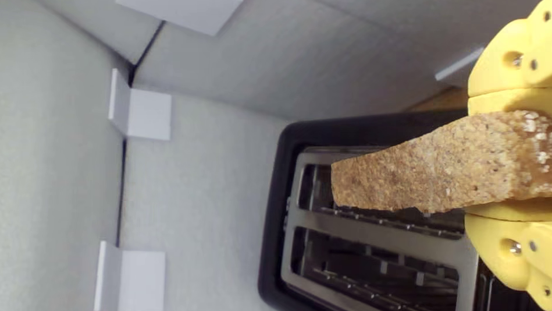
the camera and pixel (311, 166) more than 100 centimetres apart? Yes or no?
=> No
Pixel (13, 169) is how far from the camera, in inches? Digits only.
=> 15.6
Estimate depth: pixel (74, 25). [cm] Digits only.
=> 52.9
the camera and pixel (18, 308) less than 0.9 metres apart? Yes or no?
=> Yes
